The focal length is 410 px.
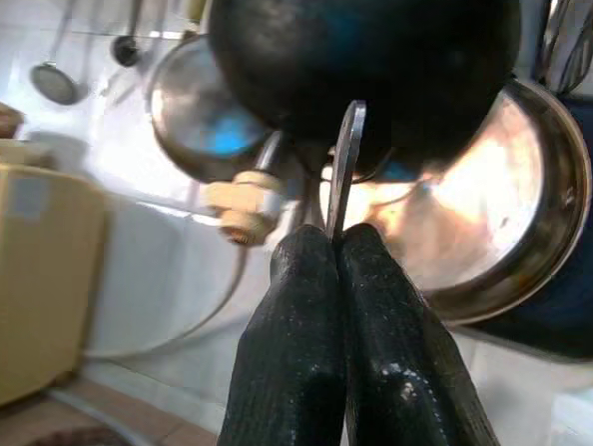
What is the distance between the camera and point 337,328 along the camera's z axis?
64 millimetres

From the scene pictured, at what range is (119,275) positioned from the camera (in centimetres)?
57.9

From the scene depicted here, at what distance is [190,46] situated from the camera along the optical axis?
16.67 inches

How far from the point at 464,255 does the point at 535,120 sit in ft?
0.45

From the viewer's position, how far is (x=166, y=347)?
1.803ft

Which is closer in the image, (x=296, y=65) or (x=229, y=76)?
(x=296, y=65)

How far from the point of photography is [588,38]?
0.40 metres

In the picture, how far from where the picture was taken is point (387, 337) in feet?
0.20

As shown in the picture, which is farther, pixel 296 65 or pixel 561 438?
pixel 561 438

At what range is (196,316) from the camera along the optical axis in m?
0.54

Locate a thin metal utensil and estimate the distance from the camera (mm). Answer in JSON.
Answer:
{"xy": [347, 157], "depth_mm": 95}

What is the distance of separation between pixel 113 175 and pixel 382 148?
0.42 m

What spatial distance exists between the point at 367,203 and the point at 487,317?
0.527 ft

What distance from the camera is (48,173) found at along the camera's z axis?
0.46m

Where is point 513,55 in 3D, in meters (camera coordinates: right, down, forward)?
(0.203, -0.156, 0.374)

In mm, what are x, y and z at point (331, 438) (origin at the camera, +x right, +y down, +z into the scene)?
(5, 32, 59)

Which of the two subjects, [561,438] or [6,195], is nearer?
[561,438]

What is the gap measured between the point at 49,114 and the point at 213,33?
1.294 ft
